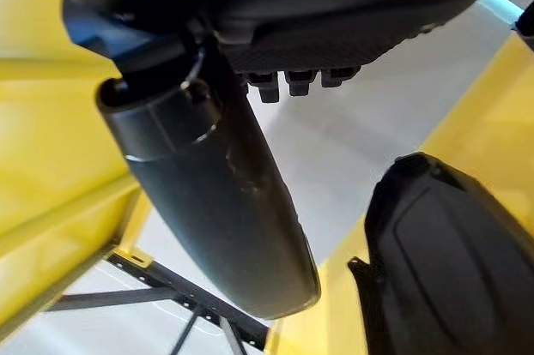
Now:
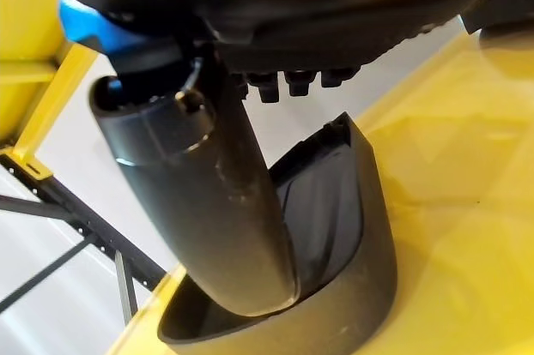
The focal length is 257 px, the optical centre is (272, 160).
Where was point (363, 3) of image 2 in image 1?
on the gripper
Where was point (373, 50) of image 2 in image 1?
on the gripper
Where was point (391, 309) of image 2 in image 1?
out of view
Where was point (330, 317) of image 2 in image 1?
out of view
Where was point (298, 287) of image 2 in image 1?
on the gripper
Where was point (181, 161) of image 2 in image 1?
on the gripper
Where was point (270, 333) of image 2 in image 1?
out of view
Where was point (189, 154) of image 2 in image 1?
on the gripper
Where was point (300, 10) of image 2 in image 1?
on the gripper
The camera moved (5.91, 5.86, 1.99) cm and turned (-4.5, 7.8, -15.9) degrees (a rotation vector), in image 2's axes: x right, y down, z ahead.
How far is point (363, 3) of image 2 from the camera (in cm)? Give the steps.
In image 1: it moves with the camera, so can't triangulate
Estimated depth ~ 4.8 cm
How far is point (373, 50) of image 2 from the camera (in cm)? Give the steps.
In image 1: it moves with the camera, so can't triangulate
Estimated depth ~ 6.2 cm
